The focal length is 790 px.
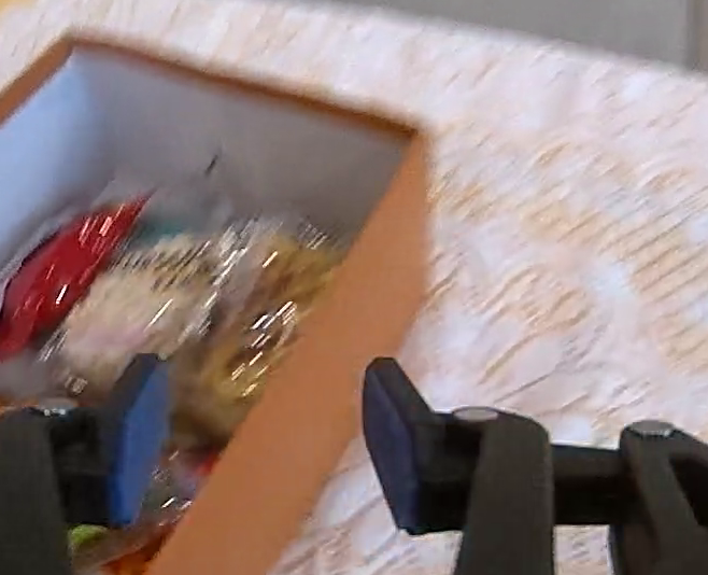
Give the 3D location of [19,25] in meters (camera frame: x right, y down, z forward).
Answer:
(-0.280, -0.217, 0.611)

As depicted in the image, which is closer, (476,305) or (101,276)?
(101,276)

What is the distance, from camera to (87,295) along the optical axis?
38.6 cm

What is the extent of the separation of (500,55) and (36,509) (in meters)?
0.52

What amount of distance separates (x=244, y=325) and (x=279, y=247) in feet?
0.15

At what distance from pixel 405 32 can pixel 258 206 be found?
0.660 feet

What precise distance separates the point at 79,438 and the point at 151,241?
1.017 feet

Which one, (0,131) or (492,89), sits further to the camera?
(492,89)

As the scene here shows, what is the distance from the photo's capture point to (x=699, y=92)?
514mm

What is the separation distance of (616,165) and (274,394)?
300mm

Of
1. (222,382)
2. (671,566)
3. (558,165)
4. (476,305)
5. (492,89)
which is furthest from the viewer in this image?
(492,89)

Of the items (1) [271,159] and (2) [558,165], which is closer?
(1) [271,159]

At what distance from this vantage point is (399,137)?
14.13 inches

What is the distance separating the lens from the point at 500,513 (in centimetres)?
7.9

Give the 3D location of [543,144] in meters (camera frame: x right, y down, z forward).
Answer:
(0.120, -0.087, 0.493)

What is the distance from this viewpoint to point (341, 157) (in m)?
0.39

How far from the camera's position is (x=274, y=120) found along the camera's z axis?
1.283 feet

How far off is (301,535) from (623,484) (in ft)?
0.96

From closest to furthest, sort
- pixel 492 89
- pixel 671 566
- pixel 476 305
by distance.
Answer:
pixel 671 566
pixel 476 305
pixel 492 89

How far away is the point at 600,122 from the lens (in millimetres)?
502

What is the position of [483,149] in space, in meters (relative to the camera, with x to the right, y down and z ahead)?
(0.082, -0.085, 0.495)

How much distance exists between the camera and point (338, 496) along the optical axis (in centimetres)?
37.3

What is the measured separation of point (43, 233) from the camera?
1.393ft
